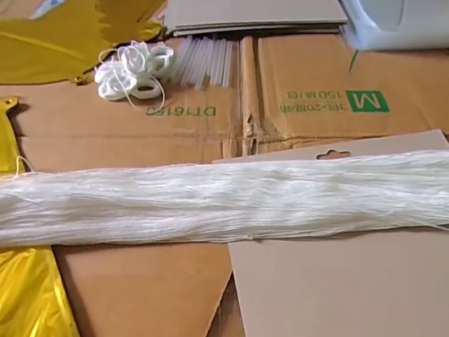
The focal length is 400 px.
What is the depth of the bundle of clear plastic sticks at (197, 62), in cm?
42.1
